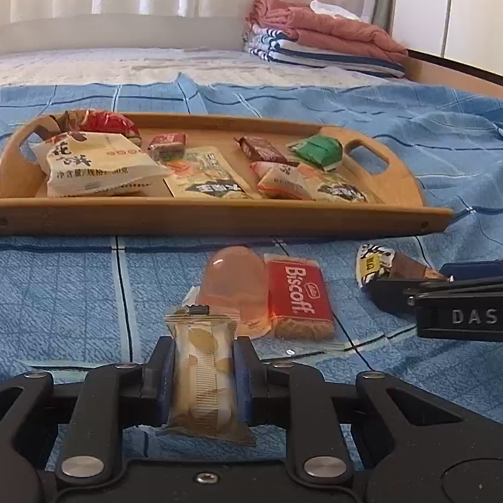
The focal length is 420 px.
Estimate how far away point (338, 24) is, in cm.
127.8
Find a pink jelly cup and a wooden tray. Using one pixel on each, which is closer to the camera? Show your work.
Pink jelly cup: pixel (234, 280), depth ≈ 20.0 cm
Wooden tray: pixel (209, 222), depth ≈ 27.7 cm
Depths: 20.0 < 27.7
Closer: pink jelly cup
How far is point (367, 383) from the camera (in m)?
0.091
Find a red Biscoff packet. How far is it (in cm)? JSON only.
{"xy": [298, 294], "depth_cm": 21.8}
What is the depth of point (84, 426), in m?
0.071
